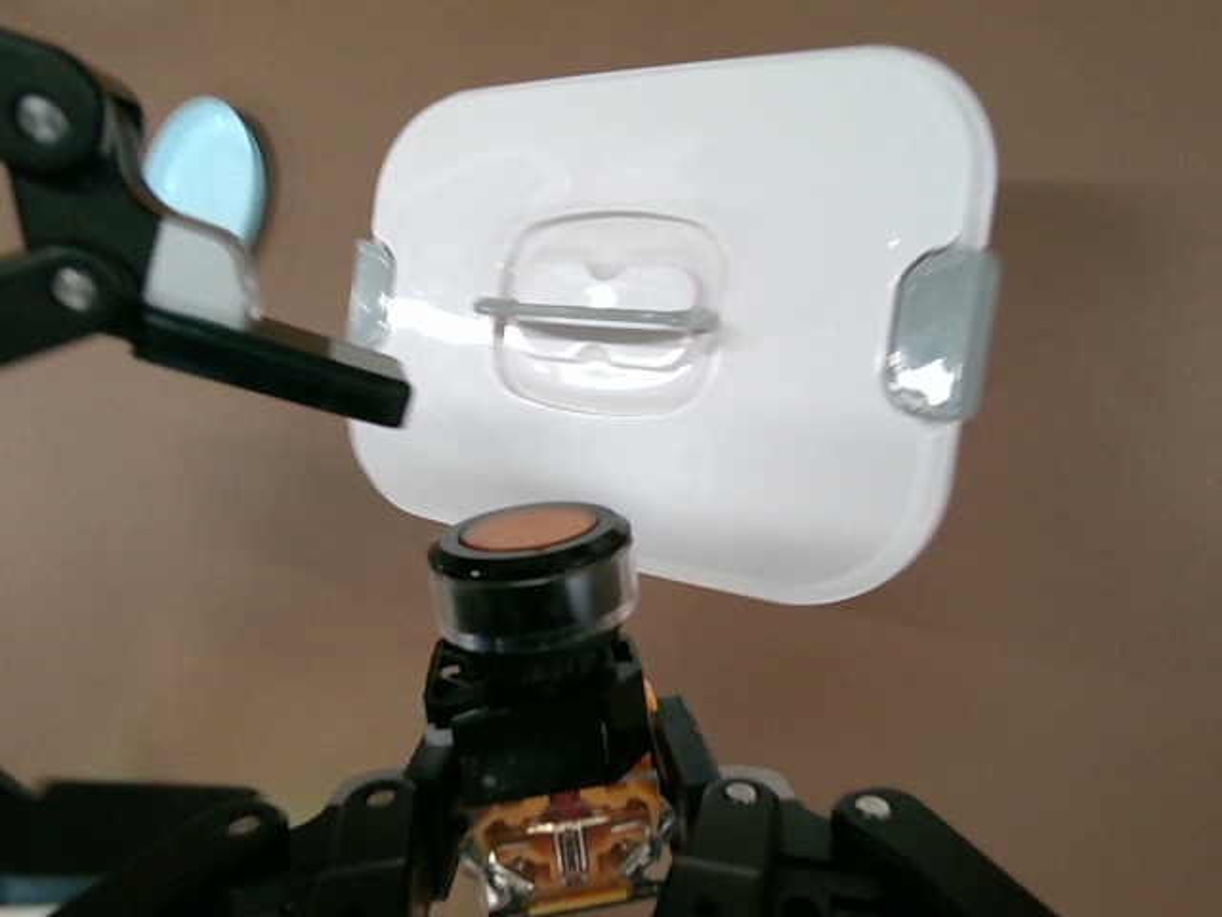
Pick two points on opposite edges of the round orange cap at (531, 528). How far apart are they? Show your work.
Real size ≈ 2.6 cm
Edge pixels: (460, 537), (597, 520)
Apparent size = √((597 - 460)² + (537 - 520)²) = 138 px
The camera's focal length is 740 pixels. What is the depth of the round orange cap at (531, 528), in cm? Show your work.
Distance from the camera = focal length · real size / apparent size = 740 · 2.6 / 138 = 13.9 cm
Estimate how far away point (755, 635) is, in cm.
47.4
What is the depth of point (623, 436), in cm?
35.4
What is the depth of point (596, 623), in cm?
12.3
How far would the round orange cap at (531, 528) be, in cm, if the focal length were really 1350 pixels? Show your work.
Distance from the camera = focal length · real size / apparent size = 1350 · 2.6 / 138 = 25.4 cm
